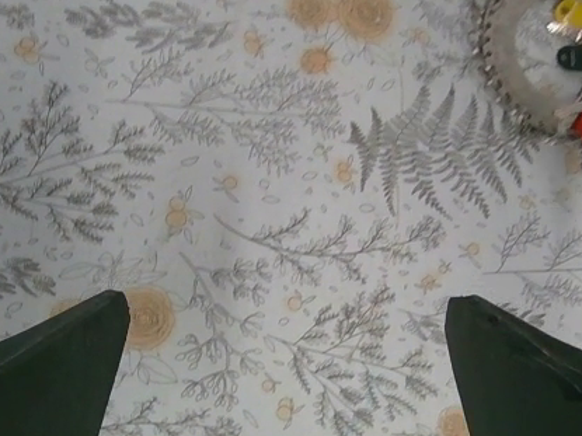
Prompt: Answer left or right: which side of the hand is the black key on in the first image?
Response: Right.

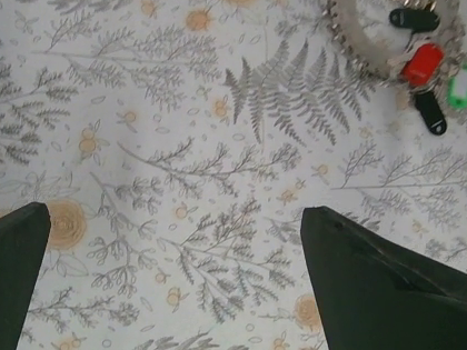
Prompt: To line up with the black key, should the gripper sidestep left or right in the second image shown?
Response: Right.

